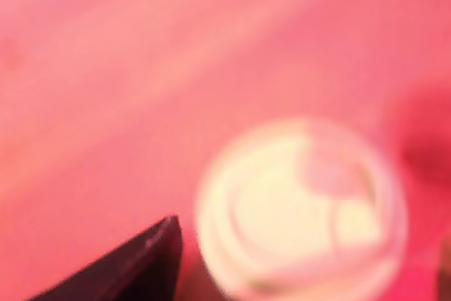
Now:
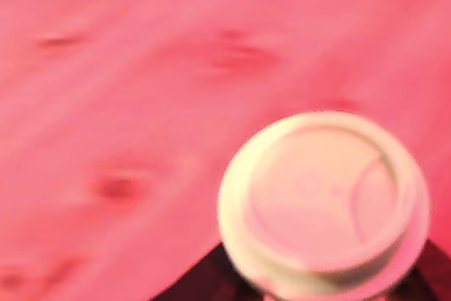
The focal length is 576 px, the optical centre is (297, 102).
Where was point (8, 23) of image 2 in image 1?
out of view
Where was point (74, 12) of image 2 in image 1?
out of view
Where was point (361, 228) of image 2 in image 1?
moved
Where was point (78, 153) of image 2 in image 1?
[357, 69]
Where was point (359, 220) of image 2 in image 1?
moved
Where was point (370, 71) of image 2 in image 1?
out of view
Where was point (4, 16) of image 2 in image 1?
out of view
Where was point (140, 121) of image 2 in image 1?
out of view
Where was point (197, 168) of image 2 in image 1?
out of view
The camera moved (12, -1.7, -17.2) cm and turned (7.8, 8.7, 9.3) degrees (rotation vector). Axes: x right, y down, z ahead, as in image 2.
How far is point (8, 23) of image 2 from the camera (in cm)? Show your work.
In image 1: out of view, so can't triangulate
Depth ≈ 42.6 cm
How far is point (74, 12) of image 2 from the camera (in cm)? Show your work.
In image 1: out of view, so can't triangulate
Depth ≈ 43.7 cm
